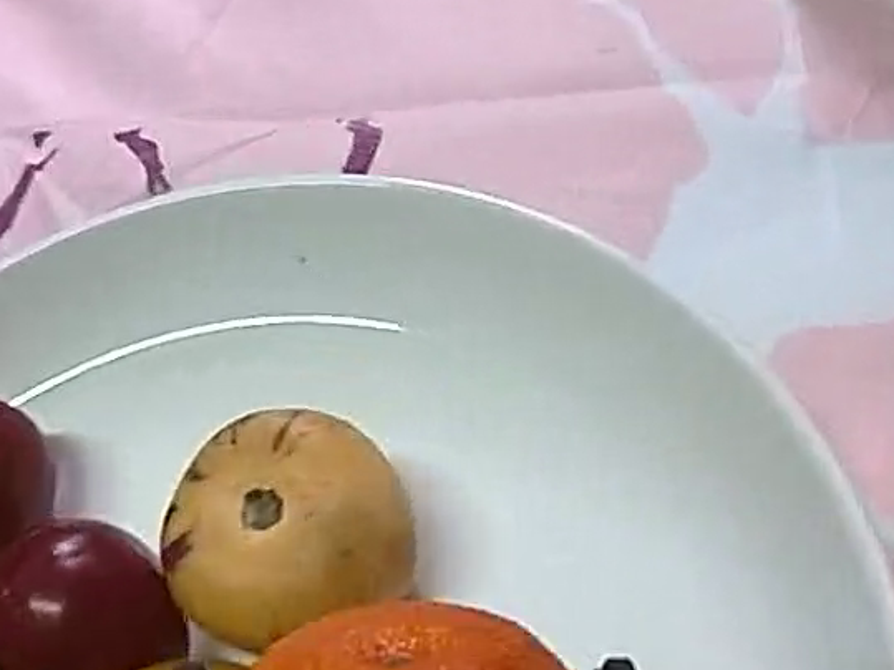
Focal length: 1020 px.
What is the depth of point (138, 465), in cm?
22.1
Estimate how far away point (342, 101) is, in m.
0.289
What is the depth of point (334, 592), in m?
0.169
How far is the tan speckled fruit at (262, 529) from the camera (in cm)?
17.9
